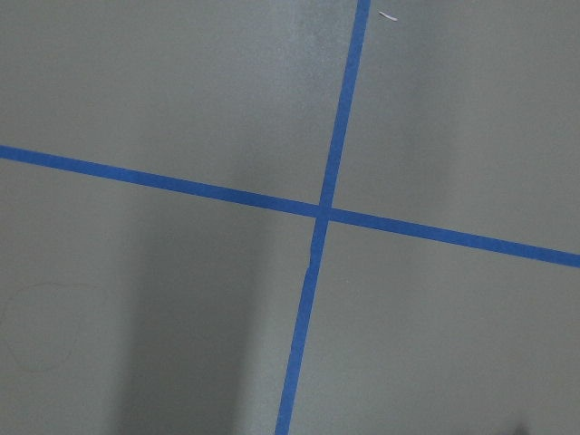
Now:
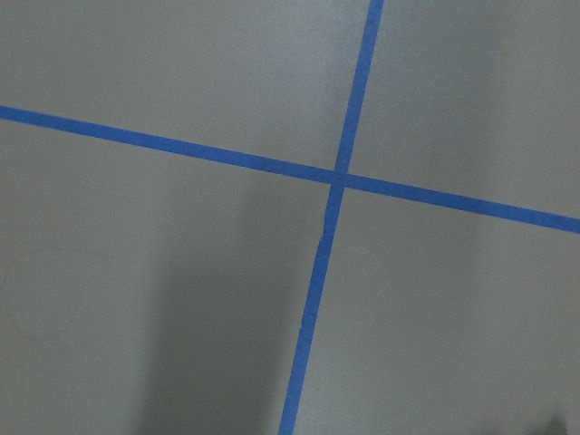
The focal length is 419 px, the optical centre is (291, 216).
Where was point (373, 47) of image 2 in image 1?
[353, 89]
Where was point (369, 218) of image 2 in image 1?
[351, 249]
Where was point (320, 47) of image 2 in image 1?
[303, 89]
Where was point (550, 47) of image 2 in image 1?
[513, 90]
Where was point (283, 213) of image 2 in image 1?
[271, 245]
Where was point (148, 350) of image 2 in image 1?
[146, 377]
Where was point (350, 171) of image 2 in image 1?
[333, 206]
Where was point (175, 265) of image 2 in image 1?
[170, 297]
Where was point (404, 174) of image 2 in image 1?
[383, 208]
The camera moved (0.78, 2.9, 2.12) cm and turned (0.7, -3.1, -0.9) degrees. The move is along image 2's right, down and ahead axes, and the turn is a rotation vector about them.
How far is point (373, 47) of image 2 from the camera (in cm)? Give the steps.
Match in image 1: (353, 89)
Lens distortion: small
With the camera's turn undone = (353, 89) rotated by (-0.7, 3.1, 0.9) degrees = (378, 95)
Parallax in y = 95 − 47 = 48 px
Pixels from centre = 95 − 216 = -121 px
Depth = (focal length × move down − pixels from centre × move ahead) / parallax = (419 × 2.9 − (-121) × 2.12) / 48 = (1215.1 − (-256.52)) / 48 = 1471.62 / 48 = 30.7 cm
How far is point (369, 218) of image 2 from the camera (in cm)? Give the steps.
Match in image 1: (351, 249)
Lens distortion: small
With the camera's turn undone = (351, 249) rotated by (-0.7, 3.1, 0.9) degrees = (374, 256)
Parallax in y = 256 − 218 = 38 px
Pixels from centre = 256 − 216 = 40 px
Depth = (focal length × move down − pixels from centre × move ahead) / parallax = (419 × 2.9 − 40 × 2.12) / 38 = (1215.1 − 84.8) / 38 = 1130.3 / 38 = 29.7 cm
